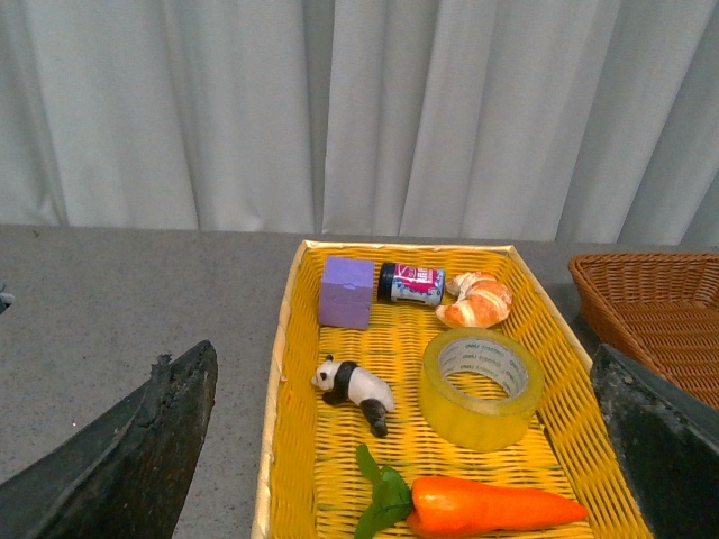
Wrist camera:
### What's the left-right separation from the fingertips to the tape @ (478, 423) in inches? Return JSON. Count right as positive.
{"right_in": 3.6}

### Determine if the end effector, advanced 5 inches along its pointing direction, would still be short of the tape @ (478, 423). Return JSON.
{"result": true}

